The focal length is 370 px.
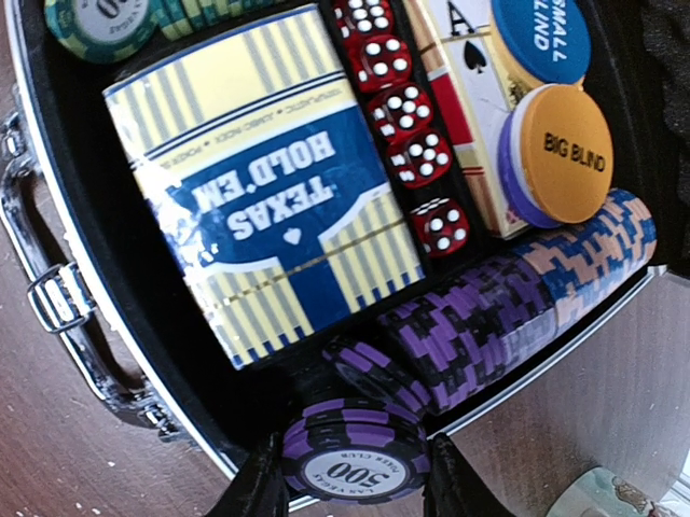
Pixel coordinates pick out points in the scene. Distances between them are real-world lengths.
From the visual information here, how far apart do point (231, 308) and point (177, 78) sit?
0.065 metres

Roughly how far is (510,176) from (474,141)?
0.016 m

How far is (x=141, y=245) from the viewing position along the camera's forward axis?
86 millimetres

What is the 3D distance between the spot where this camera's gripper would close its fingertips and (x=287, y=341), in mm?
37

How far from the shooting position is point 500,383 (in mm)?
119

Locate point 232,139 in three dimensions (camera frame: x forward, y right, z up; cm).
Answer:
(8.9, -3.1, 3.0)

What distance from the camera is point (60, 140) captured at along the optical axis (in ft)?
0.226

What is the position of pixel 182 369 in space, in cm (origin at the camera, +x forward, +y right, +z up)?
(8.6, -4.4, -3.0)

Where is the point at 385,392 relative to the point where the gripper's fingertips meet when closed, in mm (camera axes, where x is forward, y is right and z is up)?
(5, 8, 16)

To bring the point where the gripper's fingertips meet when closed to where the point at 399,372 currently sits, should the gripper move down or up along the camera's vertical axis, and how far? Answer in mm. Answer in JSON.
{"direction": "up", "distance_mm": 22}

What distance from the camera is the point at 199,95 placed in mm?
84

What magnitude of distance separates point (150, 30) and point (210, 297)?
8.3 cm

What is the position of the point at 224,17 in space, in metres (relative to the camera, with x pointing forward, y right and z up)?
(0.083, -0.035, 0.066)

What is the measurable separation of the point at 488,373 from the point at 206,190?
3.81 inches

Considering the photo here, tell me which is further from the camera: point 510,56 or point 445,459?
point 510,56

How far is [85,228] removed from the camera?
75 mm

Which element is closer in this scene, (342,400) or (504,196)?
(342,400)

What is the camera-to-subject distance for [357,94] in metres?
0.100

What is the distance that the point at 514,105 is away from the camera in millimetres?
109

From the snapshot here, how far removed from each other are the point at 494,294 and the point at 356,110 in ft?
0.225

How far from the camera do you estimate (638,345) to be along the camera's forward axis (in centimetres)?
20.0

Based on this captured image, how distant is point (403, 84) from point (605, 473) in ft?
1.034

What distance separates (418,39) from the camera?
10.4 cm

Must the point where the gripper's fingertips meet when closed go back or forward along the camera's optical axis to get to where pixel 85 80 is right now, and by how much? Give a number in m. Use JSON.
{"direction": "back", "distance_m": 0.018}

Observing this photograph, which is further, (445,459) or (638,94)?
(638,94)
